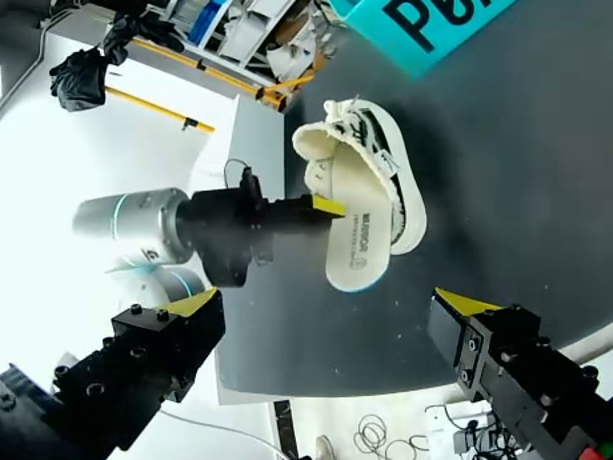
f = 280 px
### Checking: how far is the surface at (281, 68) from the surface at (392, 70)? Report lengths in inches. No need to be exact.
91 in

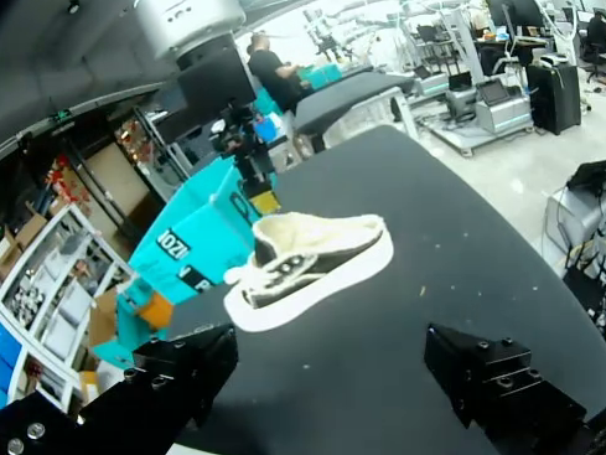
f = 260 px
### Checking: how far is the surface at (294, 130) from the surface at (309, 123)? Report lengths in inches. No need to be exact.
4 in

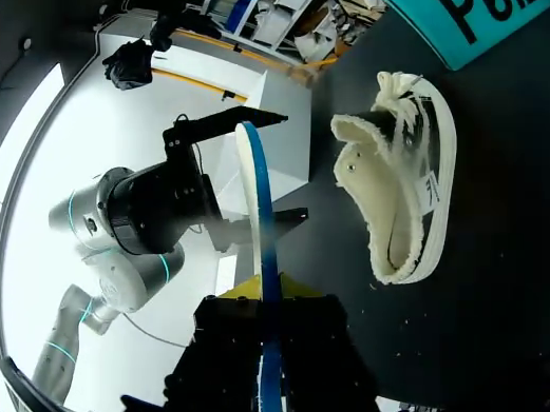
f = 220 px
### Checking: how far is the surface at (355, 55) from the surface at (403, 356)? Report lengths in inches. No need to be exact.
22 in

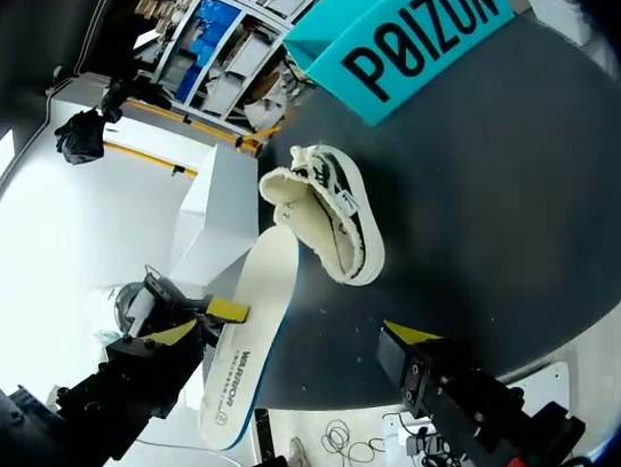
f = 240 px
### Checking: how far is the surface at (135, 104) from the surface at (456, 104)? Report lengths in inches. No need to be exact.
89 in

